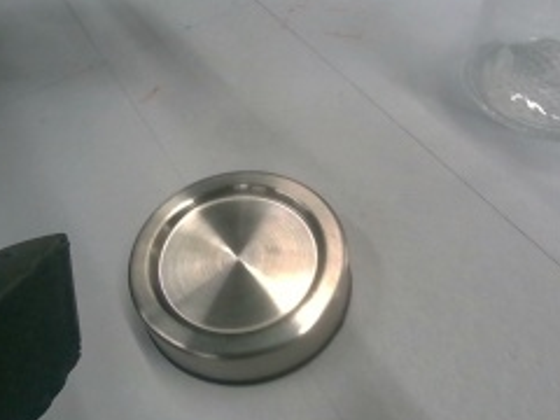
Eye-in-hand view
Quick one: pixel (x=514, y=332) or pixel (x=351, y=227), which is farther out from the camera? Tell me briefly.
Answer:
The more distant is pixel (x=351, y=227).
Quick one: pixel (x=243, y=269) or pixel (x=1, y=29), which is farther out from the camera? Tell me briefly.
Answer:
The more distant is pixel (x=1, y=29).
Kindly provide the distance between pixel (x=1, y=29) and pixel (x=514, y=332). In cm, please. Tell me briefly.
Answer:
The distance is about 30.7 cm.
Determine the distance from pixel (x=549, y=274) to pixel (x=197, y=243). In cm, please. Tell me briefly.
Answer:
12.0 cm
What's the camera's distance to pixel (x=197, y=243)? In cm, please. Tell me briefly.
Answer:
Around 17.0 cm.
